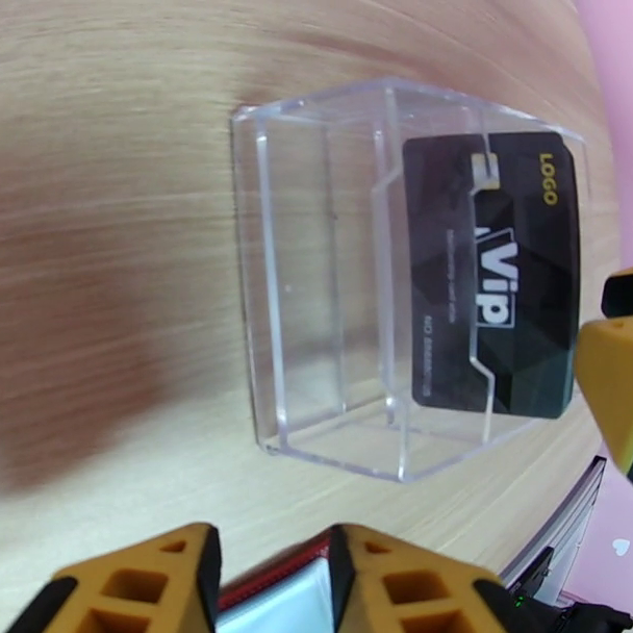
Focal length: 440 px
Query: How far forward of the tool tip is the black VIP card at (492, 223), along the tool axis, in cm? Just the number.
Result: 5.8
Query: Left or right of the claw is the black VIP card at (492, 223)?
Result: right
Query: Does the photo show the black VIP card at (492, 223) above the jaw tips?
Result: yes
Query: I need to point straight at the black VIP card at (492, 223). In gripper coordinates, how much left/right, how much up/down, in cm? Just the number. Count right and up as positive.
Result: 6.5, 5.8
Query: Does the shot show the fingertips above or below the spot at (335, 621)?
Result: above
